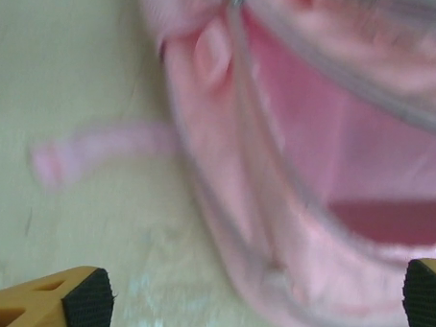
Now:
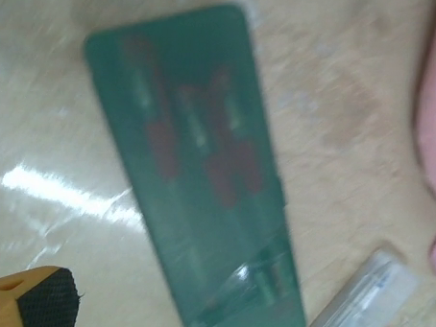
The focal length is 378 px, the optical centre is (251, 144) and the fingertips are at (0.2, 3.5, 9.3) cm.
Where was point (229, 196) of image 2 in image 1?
out of view
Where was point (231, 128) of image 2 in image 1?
out of view
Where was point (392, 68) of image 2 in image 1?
[201, 254]
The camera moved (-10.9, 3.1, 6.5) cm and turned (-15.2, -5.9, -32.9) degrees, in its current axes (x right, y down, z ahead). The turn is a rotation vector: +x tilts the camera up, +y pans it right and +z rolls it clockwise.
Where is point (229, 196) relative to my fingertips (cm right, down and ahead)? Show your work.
Same point in image 1: out of view, so can't triangulate
Estimated depth ~ 19.1 cm
Right of the camera = (x - centre x) * depth / focal length = (229 - 251) * 19.1 / 378 = -1.1 cm
Down from the camera = (y - centre y) * depth / focal length = (196 - 144) * 19.1 / 378 = 2.6 cm
Offset = (right, down, depth) - fingertips = (-1.1, 2.6, 19.1) - (0.2, 3.5, 9.3) = (-1.3, -0.9, 9.8) cm
Would closing now pinch that exact spot? no
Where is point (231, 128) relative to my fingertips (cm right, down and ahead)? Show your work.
Same point in image 1: out of view, so can't triangulate
Estimated depth ~ 18.2 cm
Right of the camera = (x - centre x) * depth / focal length = (231 - 251) * 18.2 / 378 = -1.0 cm
Down from the camera = (y - centre y) * depth / focal length = (128 - 144) * 18.2 / 378 = -0.8 cm
Offset = (right, down, depth) - fingertips = (-1.0, -0.8, 18.2) - (0.2, 3.5, 9.3) = (-1.2, -4.3, 8.9) cm
Would closing now pinch that exact spot? no
